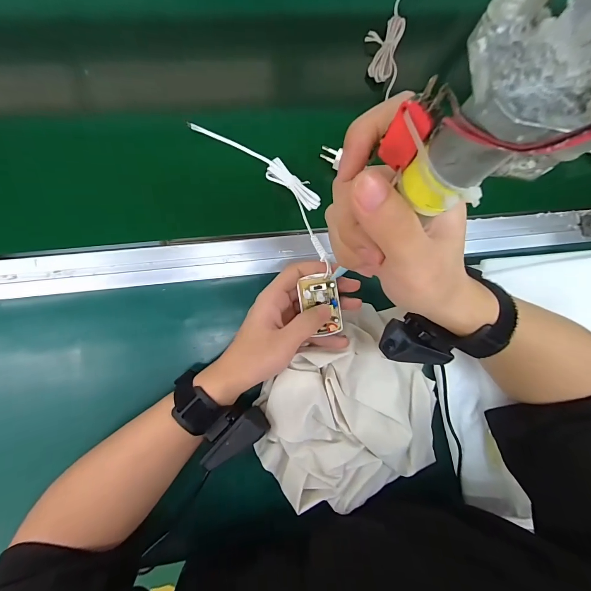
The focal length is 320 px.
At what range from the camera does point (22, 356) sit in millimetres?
319

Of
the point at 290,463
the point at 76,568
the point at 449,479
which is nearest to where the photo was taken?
the point at 76,568

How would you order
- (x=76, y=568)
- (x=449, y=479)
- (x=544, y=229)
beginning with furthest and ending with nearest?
(x=544, y=229)
(x=449, y=479)
(x=76, y=568)

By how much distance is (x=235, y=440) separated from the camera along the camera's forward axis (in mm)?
300

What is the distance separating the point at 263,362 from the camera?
27.6 centimetres

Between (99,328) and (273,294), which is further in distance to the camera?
(99,328)

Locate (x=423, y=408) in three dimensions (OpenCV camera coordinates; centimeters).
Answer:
(14.2, 12.6, 35.2)

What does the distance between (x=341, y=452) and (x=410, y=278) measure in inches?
9.31

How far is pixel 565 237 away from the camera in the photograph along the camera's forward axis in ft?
1.377

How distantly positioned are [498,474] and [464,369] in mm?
110

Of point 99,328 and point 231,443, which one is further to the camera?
point 99,328

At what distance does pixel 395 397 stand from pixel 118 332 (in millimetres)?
313

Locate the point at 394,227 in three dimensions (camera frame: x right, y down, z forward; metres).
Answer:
(0.043, -0.029, 0.137)

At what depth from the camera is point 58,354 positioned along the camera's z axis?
0.326 m

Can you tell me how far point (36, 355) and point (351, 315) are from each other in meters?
0.328

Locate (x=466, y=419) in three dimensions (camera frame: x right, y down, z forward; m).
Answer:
(0.186, 0.135, 0.345)

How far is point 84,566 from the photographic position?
24.4cm

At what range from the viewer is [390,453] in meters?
0.331

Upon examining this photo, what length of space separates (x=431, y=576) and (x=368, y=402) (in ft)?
0.511

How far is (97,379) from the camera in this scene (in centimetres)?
35.8

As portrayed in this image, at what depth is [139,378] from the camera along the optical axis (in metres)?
0.387

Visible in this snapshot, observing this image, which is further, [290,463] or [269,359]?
[290,463]

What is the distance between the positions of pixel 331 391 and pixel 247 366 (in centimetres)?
9.2
